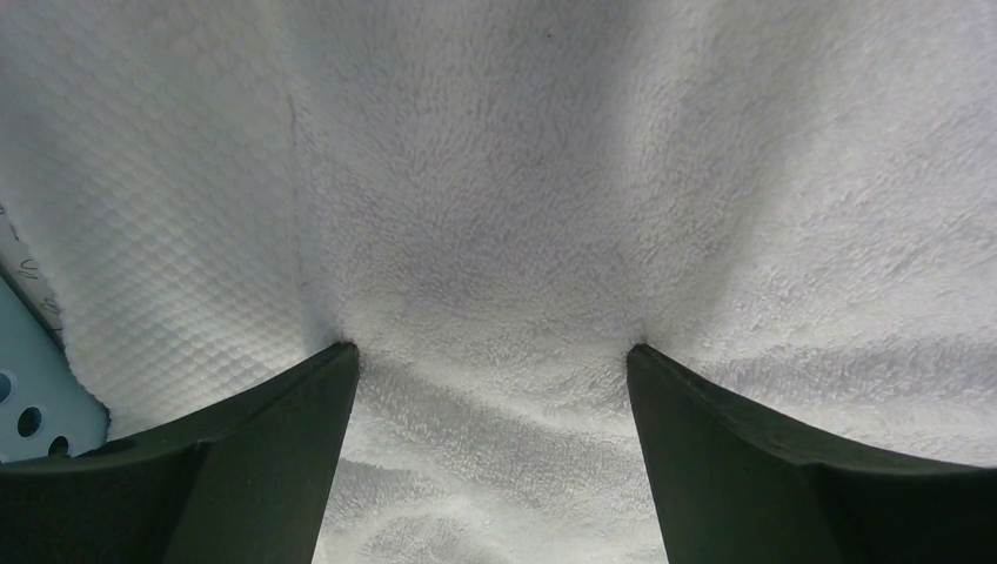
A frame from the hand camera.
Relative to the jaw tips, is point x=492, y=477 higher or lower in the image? In the image, point x=492, y=477 appears lower than the jaw tips.
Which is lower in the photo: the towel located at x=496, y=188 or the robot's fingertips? The robot's fingertips are lower in the photo.
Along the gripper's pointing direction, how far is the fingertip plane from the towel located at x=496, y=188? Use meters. Estimated 0.013 meters.
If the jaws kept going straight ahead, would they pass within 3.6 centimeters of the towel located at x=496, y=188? no
